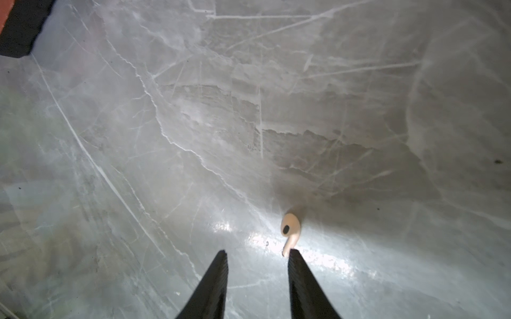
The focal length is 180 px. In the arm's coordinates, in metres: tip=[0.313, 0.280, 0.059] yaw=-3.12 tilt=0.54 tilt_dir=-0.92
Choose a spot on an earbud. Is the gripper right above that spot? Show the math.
Earbud: pixel (290, 226)
Where the gripper would land: (275, 226)
Gap right in the image ≈ 0.012 m
Gap up in the image ≈ 0.004 m
Image right, in the arm's axes = (cos(yaw), sin(yaw)) = (cos(-3.12), sin(-3.12)) = (-1.000, -0.022)
Image up, in the arm's axes = (-sin(yaw), cos(yaw)) = (0.022, -1.000)
Move = gap right × image right + gap up × image up = 0.012 × (-1.000, -0.022) + 0.004 × (0.022, -1.000) = (-0.012, -0.004) m
New position = tip + move = (0.313, 0.280) + (-0.012, -0.004) = (0.301, 0.276) m
Distance to move = √((-0.012)² + (-0.004)²) = 0.013 m
Lined up (within 0.02 m)? 0.013 < 0.02, so yes
